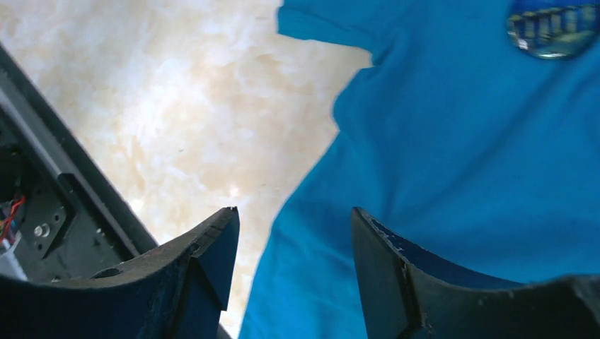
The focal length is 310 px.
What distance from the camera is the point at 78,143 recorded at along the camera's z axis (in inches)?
12.13

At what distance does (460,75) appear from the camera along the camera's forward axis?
17.1 centimetres

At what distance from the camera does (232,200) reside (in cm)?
23.4

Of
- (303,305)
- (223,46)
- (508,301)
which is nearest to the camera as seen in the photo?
(508,301)

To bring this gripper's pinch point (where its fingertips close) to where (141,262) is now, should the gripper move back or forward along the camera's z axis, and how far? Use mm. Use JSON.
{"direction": "back", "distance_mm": 67}

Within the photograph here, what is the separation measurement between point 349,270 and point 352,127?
91 mm

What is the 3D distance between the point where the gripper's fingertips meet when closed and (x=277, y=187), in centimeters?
7.2

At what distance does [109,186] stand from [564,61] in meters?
0.350

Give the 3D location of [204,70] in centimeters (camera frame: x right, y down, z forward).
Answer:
(-7.8, -8.2, 24.7)

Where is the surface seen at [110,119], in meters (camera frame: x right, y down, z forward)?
(-0.181, -0.050, 0.289)

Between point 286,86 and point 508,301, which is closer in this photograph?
point 508,301

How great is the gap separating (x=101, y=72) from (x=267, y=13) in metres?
0.186

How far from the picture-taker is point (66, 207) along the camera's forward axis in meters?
0.299

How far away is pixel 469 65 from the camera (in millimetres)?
170

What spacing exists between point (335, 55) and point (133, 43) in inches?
7.77

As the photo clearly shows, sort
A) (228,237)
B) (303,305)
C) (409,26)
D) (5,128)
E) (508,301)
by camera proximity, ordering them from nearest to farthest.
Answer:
1. (508,301)
2. (228,237)
3. (409,26)
4. (303,305)
5. (5,128)

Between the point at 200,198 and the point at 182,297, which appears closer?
the point at 182,297

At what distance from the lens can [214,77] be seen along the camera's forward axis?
0.242 meters

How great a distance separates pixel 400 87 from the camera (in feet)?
0.606

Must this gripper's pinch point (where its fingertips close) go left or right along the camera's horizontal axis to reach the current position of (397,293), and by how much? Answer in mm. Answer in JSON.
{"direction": "right", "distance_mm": 29}

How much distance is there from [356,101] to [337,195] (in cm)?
6.1

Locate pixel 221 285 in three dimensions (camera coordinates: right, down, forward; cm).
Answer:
(-3.0, 4.3, 11.5)

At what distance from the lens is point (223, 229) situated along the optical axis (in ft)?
0.377

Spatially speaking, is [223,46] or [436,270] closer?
[436,270]

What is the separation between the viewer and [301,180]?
0.692ft

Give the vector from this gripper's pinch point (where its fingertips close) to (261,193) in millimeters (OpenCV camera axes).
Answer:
(-24, -4, 75)

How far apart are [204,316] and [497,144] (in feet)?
0.542
